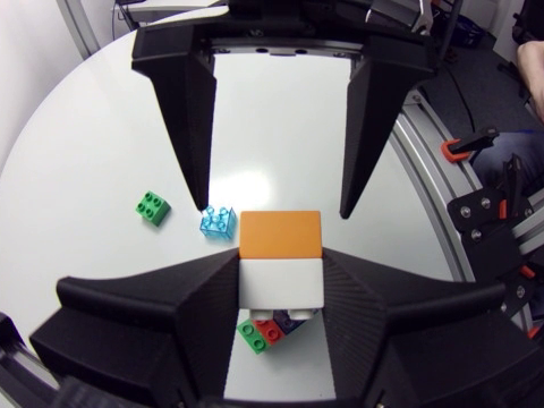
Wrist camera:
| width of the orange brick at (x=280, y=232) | 1.8 centimeters. |
